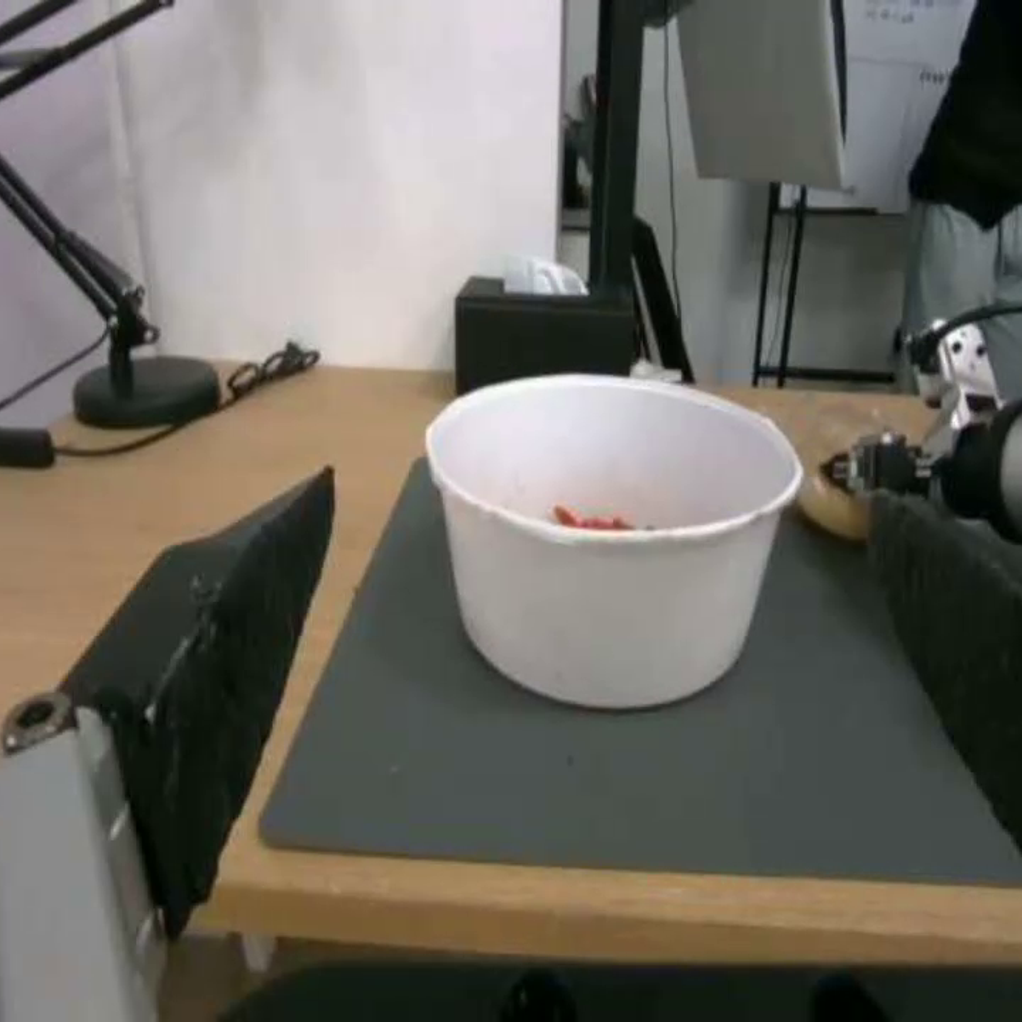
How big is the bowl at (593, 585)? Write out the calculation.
Real size ≈ 22.0 cm
Endpoints: (576, 706), (625, 377)
Apparent size = √((625 - 576)² + (706 - 377)²) = 333 px
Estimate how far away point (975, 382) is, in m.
0.458
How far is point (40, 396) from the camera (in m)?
0.886
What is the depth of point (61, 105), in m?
0.797
